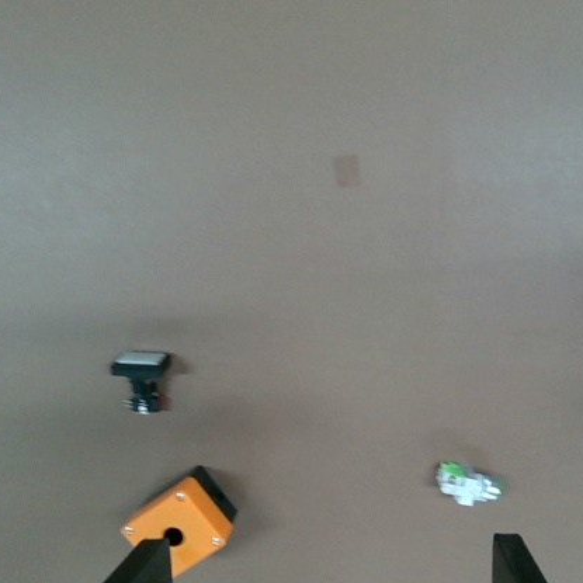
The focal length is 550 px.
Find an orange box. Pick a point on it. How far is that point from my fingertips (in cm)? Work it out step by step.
Where the fingertips would meet: at (335, 549), depth ≈ 16.4 cm
Orange box: at (191, 513), depth ≈ 52.5 cm
Ahead = object depth - fingertip depth = 52.5 - 16.4 = 36.1 cm
Right of the fingertips ≈ -16.2 cm
Down from the fingertips ≈ 10.3 cm
Straight-line distance = √(ahead² + right² + down²) = √(36.1² + (-16.2)² + 10.3²) = 40.9 cm
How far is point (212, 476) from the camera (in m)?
0.591
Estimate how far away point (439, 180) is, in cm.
53.5
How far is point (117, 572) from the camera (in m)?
0.129
